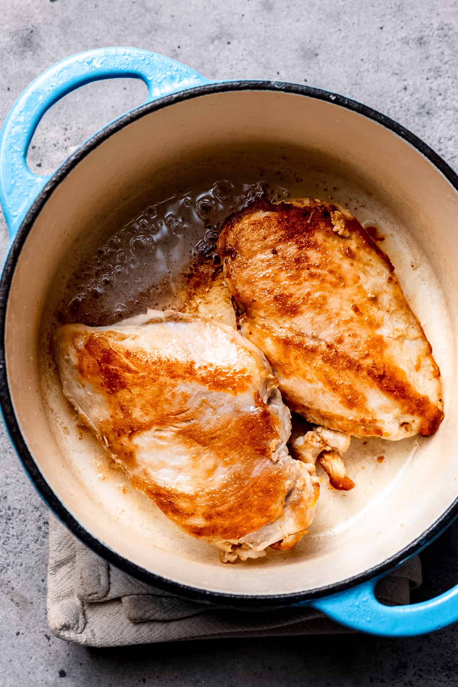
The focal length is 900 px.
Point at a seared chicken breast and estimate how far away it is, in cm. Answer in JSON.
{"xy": [191, 426], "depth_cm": 50.2}
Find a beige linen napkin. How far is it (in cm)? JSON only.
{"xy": [160, 612], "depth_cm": 54.5}
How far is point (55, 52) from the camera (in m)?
0.581
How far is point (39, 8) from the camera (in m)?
0.583
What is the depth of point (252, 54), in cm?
58.3
